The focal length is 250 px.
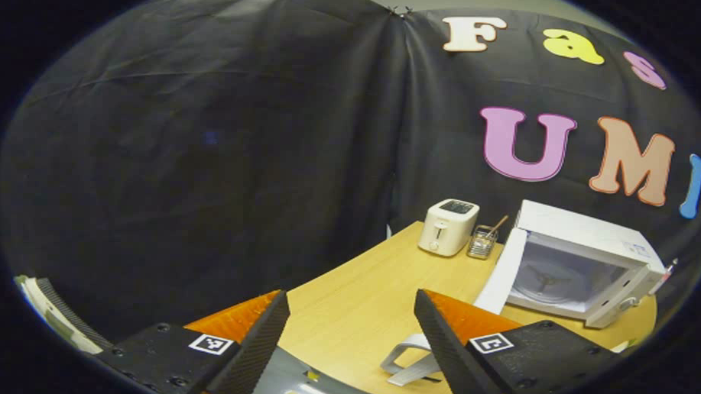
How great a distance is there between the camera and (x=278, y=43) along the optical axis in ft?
1.568

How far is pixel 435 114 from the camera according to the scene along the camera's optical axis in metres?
0.786

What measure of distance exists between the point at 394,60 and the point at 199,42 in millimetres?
674

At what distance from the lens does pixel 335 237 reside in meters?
0.766

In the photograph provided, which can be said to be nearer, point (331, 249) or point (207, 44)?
point (207, 44)

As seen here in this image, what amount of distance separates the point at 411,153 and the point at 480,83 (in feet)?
1.262

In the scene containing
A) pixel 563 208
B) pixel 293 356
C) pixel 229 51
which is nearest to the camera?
pixel 293 356

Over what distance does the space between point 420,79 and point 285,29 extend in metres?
0.533

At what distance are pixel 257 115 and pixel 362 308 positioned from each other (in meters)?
0.528

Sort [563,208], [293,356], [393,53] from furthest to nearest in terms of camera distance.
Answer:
[393,53] > [563,208] > [293,356]

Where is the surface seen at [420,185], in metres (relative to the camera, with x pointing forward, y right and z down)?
(0.868, 0.258, -0.050)

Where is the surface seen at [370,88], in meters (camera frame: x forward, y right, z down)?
(0.736, 0.065, -0.410)

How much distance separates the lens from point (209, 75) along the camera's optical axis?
39.7 centimetres

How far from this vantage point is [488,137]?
0.681m

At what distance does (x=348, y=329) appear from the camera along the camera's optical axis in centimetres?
38.4

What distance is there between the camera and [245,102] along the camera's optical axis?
475mm

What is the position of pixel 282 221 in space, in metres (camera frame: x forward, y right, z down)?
(0.618, -0.178, 0.071)

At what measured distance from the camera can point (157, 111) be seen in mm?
343

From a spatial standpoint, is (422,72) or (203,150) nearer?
(203,150)

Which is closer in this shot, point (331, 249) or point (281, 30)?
point (281, 30)

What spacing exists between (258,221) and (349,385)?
0.457 m

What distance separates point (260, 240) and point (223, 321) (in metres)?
0.526

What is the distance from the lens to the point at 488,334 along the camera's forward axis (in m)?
0.075
